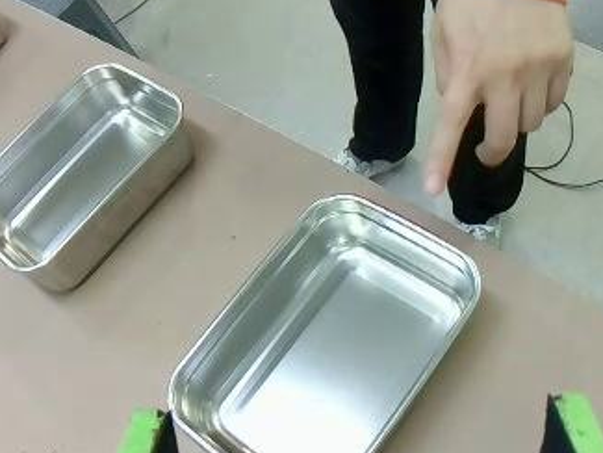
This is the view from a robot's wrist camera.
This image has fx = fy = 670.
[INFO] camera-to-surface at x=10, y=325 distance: 50.0 centimeters
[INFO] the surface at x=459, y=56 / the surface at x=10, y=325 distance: 39.2 centimeters
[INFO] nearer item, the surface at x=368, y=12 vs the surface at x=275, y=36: the surface at x=368, y=12
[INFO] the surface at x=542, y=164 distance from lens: 146.7 centimeters
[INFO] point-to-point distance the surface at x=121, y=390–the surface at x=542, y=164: 124.9 centimeters
